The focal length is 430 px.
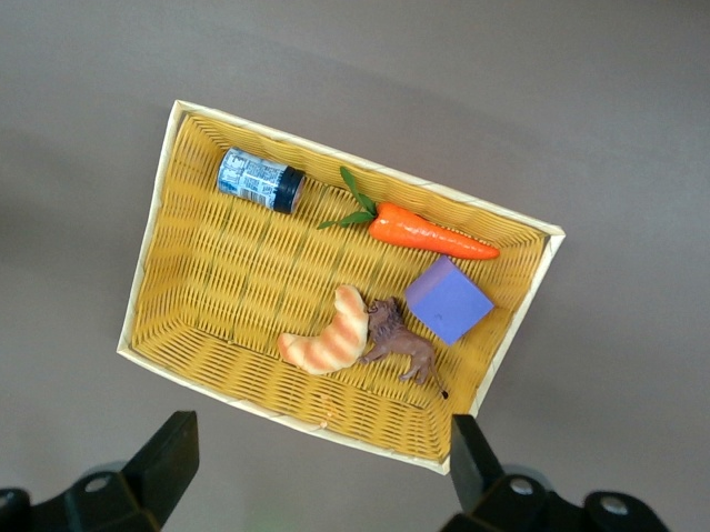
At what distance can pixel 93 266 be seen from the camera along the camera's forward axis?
51.2 cm

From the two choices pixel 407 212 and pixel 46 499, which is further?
pixel 46 499

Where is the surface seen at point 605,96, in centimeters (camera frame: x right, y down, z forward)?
(25.7, -17.5, 43.6)

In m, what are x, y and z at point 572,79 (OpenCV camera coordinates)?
(0.223, -0.191, 0.435)

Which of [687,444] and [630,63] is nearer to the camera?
[630,63]

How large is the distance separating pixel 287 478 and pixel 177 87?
492 mm

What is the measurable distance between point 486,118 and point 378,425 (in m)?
0.356

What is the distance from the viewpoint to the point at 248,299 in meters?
0.505

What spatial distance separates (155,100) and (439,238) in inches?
13.45

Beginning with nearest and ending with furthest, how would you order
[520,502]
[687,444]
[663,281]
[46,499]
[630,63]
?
[520,502], [630,63], [663,281], [687,444], [46,499]

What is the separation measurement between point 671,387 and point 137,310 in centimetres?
61.2

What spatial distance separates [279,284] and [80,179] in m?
0.258

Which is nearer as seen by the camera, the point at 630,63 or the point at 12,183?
the point at 630,63

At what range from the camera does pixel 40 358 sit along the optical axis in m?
0.544

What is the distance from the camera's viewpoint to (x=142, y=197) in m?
0.490

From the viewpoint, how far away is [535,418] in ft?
1.698

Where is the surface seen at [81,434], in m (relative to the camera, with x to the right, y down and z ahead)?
(-0.362, 0.224, 0.566)

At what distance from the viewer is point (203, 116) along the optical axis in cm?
40.4

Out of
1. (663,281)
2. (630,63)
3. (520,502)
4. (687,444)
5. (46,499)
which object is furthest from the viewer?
(46,499)

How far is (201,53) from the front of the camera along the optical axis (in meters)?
0.452

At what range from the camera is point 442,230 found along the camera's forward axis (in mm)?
453

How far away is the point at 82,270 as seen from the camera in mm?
514

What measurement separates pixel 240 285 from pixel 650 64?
492 mm
